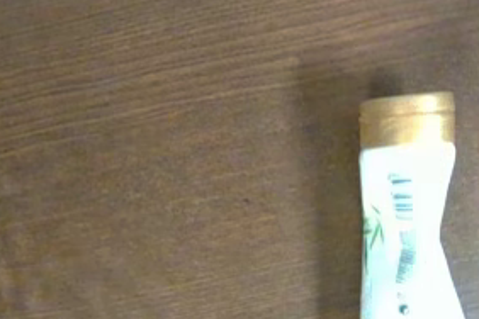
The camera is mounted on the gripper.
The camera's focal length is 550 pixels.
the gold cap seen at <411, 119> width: 2.6 cm.
